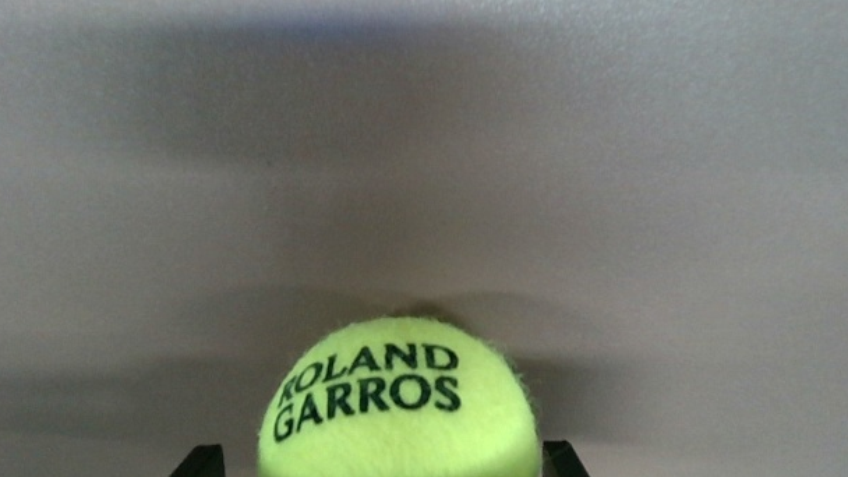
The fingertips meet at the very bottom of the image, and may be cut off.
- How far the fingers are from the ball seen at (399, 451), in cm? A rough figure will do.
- Distance is 6 centimeters.
